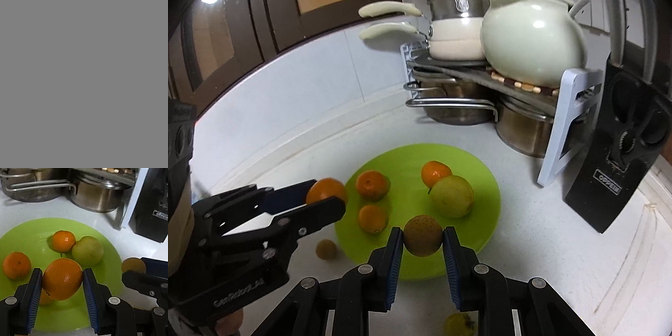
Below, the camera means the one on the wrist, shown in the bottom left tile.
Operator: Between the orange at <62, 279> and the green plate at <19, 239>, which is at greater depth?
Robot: The green plate.
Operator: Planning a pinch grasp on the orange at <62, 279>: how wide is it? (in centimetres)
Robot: 3.3 centimetres.
